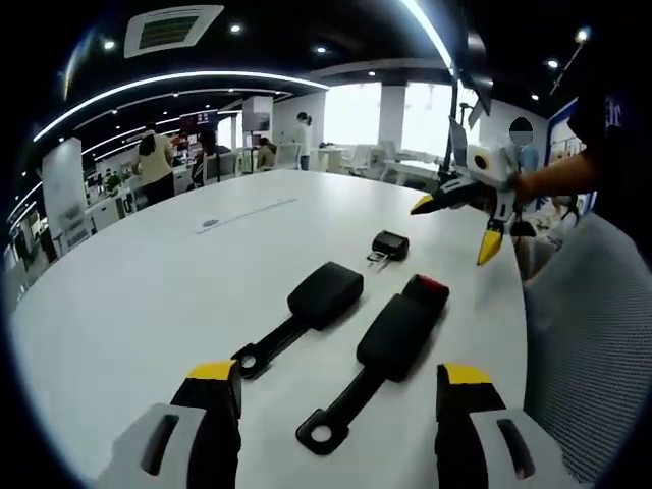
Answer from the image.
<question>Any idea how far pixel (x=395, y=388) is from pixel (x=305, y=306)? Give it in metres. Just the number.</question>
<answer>0.111</answer>
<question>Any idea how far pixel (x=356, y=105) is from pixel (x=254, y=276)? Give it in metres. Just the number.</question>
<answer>4.852</answer>
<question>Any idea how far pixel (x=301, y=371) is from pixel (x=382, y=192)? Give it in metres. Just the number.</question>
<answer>0.618</answer>
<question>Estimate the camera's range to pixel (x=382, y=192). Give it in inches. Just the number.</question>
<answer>26.1</answer>
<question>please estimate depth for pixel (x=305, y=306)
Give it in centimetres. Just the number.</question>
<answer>19.8</answer>
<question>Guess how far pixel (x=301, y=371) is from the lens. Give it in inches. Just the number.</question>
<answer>6.4</answer>
